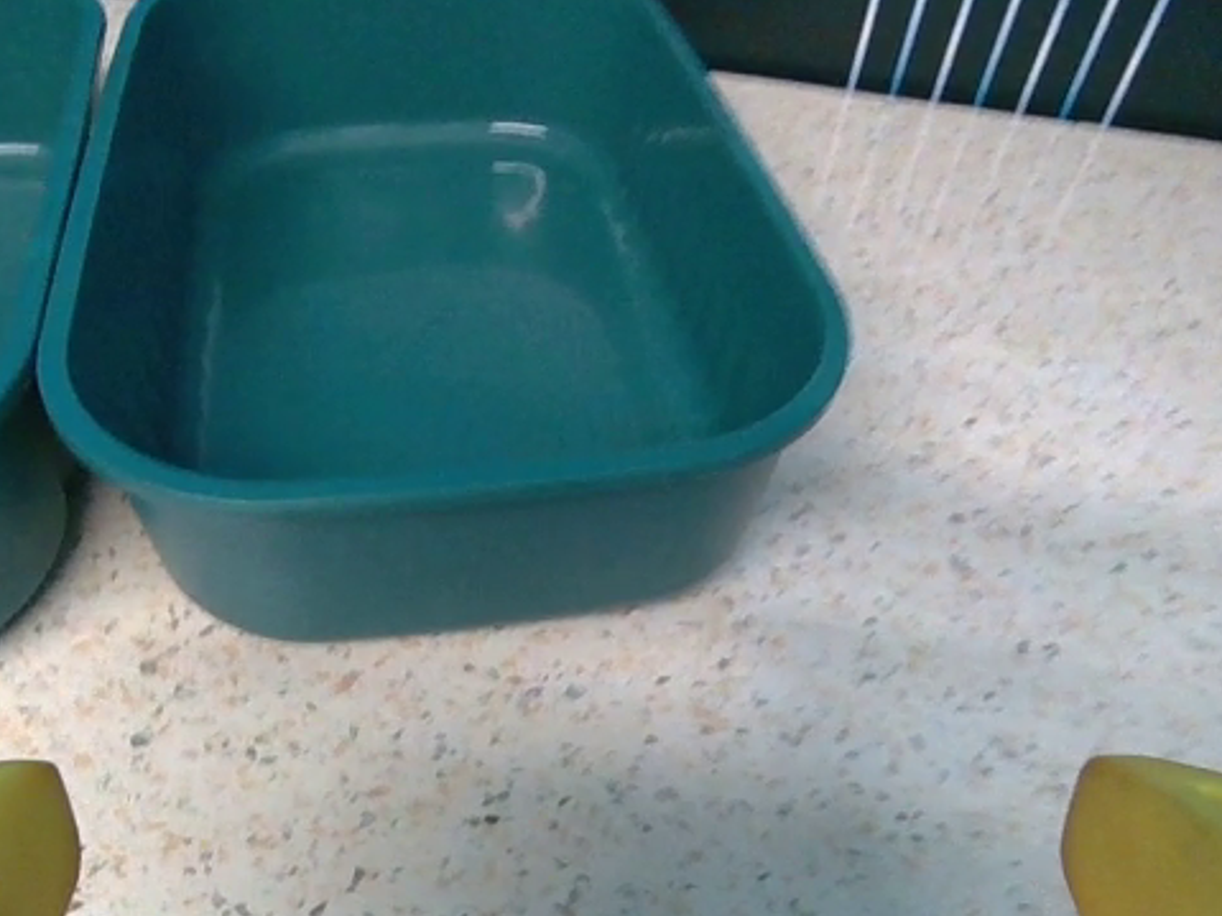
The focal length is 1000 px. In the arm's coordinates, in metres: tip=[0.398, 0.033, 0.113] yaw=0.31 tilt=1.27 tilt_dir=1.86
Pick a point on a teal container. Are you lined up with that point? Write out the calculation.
Teal container: at (442, 327)
Spot straight below the gripper: below the image
Gap right in the image ≈ -0.028 m
Gap up in the image ≈ 0.197 m
Image right, in the arm's axes = (cos(yaw), sin(yaw)) = (cos(0.31), sin(0.31)) = (0.952, 0.305)
Image up, in the arm's axes = (-sin(yaw), cos(yaw)) = (-0.305, 0.952)
Move = gap right · image right + gap up · image up = -0.028 · (0.952, 0.305) + 0.197 · (-0.305, 0.952) = (-0.087, 0.179) m
Goal = tip + move = (0.398, 0.033) + (-0.087, 0.179) = (0.311, 0.212) m
Distance to move = √((-0.087)² + 0.179²) = 0.199 m
Lined up (within 0.02 m)? 0.199 ≥ 0.02, so no
